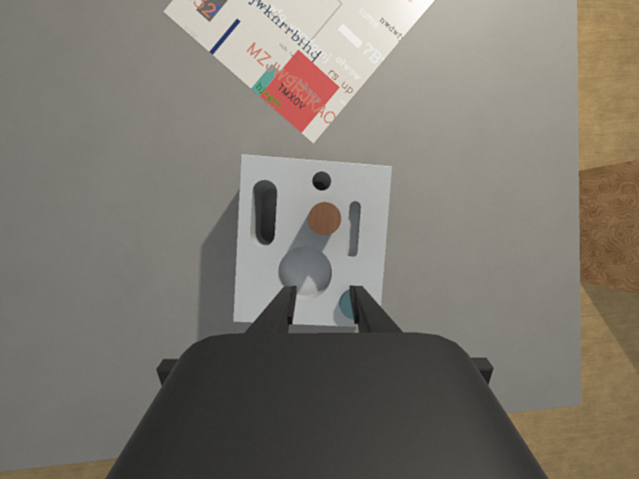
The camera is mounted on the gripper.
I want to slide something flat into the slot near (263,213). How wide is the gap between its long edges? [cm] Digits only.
2.3
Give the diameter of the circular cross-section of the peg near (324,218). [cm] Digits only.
2.8
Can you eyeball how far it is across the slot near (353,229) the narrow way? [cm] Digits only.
1.1
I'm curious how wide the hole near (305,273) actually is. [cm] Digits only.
5.1
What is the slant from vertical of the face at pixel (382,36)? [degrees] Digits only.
90
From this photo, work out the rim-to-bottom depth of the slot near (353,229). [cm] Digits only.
1.0
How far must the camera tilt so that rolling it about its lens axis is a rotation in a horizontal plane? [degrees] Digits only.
5
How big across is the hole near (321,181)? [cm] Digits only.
1.8
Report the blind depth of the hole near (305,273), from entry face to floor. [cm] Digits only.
1.5
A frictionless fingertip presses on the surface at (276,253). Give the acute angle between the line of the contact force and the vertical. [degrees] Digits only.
0
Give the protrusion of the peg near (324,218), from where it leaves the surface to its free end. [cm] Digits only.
2.3
